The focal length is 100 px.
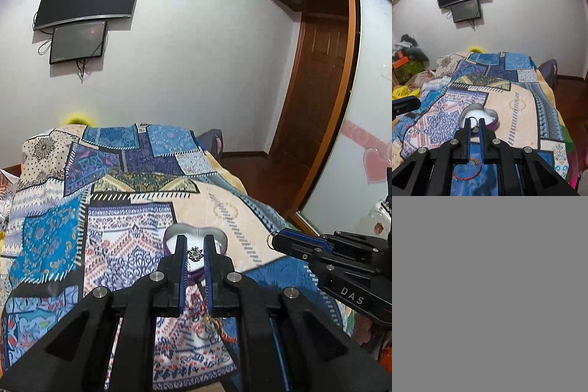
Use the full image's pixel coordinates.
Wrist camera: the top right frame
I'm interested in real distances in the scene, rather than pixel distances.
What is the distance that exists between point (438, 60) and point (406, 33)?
152.2 centimetres

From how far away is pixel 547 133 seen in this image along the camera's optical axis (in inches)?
8.53

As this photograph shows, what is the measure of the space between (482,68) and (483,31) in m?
0.867

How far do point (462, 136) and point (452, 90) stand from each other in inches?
13.31

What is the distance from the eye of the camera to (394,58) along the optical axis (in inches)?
41.45

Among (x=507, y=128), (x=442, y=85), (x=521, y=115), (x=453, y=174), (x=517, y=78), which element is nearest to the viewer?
(x=453, y=174)

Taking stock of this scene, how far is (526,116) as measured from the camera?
0.267 meters

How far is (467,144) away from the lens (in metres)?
0.077

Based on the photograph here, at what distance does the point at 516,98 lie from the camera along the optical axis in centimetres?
34.2

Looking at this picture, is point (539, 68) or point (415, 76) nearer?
point (415, 76)

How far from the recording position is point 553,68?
3.786ft

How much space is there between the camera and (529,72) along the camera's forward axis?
24.58 inches

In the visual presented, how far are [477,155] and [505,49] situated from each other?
143.3cm

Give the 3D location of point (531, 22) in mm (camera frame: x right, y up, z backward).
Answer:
(610, 995, -1029)

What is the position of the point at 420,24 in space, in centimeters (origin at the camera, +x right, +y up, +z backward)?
(-108.5, 125.8, -108.3)

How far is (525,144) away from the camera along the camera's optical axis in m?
0.200

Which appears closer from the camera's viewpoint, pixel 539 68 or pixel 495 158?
pixel 495 158
